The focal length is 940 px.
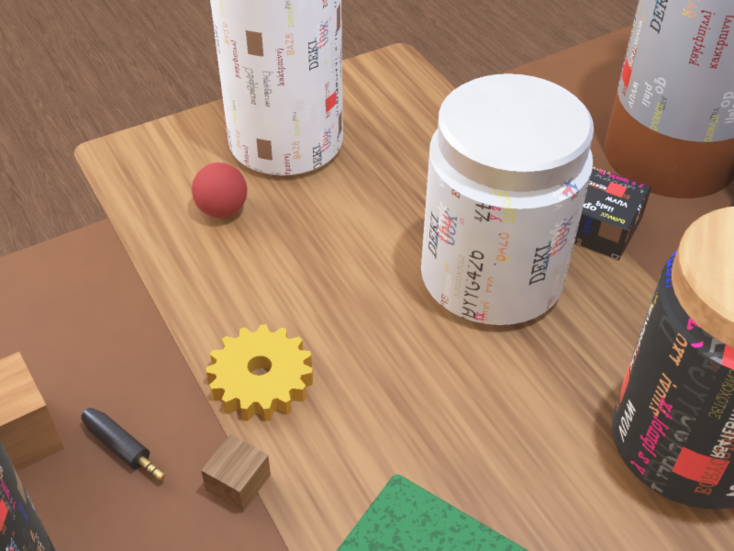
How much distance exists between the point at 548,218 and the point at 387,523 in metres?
0.146

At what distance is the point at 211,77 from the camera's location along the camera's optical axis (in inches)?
83.45

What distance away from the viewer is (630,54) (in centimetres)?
49.6

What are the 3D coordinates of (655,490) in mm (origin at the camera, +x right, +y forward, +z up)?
(119, 390, -89)

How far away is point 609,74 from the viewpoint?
601 millimetres

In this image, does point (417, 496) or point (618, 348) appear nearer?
point (417, 496)

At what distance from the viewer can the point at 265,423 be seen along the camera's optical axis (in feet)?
1.375

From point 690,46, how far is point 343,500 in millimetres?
271

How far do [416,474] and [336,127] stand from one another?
21.0 centimetres

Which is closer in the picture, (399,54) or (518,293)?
(518,293)

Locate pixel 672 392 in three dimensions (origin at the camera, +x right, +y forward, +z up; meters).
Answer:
(0.113, 0.351, -0.043)

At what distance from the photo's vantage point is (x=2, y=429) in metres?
0.381

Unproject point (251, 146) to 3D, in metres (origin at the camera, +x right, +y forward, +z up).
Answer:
(-0.063, 0.515, 0.070)

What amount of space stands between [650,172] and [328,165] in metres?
0.178

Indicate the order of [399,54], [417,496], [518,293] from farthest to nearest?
[399,54], [518,293], [417,496]

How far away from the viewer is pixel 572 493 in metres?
0.397

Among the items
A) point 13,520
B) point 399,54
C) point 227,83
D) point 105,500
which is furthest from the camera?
point 399,54

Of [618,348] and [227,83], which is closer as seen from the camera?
[618,348]

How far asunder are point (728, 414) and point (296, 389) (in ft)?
0.593

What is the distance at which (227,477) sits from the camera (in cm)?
38.3

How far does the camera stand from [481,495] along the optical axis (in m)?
0.396

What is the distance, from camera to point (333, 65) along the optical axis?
19.37 inches

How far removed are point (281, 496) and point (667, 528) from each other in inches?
6.27
